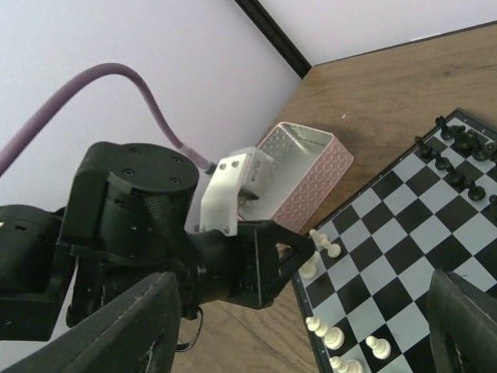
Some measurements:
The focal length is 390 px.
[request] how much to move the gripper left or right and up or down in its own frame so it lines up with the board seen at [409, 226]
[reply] Right by 110 mm, down by 164 mm
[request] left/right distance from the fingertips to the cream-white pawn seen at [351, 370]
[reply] Right by 42 mm
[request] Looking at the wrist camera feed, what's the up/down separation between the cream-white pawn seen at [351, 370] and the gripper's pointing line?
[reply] Down by 230 mm
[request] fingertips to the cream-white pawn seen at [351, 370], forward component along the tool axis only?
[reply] ~147 mm
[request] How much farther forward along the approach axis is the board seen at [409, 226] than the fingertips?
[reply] ~262 mm
